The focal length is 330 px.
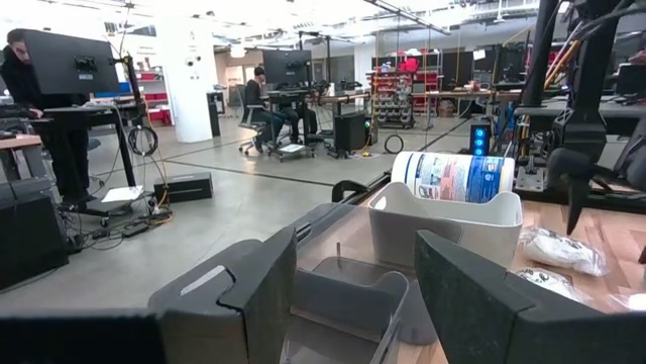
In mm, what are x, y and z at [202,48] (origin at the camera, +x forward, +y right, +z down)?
(4207, -1598, -1777)

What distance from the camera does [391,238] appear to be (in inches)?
14.55

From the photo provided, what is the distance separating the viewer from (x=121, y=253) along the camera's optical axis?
1954 millimetres

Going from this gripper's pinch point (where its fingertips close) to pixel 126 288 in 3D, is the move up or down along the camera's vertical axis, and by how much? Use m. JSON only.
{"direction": "down", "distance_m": 0.505}

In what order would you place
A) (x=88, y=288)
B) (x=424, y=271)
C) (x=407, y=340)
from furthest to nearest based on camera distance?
(x=88, y=288) > (x=407, y=340) > (x=424, y=271)

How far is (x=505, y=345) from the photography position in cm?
6.1

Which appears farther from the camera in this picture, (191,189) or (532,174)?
(191,189)

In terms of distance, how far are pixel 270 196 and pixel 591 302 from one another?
230.8 cm

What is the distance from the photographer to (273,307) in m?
0.076

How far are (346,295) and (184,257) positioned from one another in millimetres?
1801

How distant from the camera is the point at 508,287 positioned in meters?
0.067

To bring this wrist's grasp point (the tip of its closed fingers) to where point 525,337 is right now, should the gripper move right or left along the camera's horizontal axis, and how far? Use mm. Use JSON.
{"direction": "right", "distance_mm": 24}

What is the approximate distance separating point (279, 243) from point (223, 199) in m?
2.556

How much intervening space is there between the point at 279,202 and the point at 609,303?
2.181m

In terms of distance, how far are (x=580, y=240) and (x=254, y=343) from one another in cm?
43.6

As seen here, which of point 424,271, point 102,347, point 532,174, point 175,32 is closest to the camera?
point 102,347

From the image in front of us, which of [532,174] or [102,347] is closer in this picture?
[102,347]

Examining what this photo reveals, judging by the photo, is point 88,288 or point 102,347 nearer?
point 102,347

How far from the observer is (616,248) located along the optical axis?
0.355 m

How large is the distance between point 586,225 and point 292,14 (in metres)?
4.672

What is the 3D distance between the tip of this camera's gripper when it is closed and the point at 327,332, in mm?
206

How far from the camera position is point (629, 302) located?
0.839 feet

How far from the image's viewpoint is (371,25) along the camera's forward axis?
430.2 centimetres

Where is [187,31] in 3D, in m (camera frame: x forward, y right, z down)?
(4.041, -1.726, -1.912)

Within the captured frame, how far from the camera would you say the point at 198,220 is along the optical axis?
224.7cm

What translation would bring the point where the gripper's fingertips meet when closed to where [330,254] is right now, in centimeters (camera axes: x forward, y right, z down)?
(28.1, -0.4, 6.3)

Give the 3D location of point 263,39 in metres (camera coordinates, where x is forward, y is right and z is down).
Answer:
(4.610, -0.876, -2.058)
